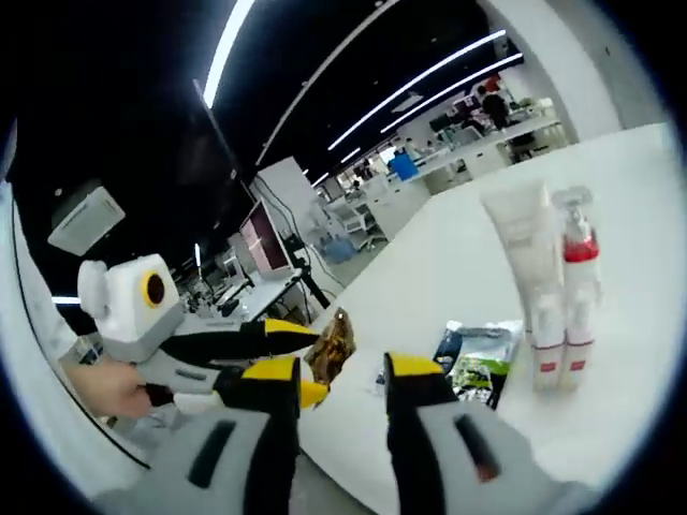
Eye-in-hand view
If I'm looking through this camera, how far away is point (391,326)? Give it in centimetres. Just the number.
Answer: 39.8
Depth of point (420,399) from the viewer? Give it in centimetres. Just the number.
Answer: 6.5
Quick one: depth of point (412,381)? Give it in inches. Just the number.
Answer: 3.0
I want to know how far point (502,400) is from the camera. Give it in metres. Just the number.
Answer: 0.148
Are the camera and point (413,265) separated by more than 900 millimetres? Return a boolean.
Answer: false
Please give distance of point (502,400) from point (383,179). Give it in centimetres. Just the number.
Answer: 317.1
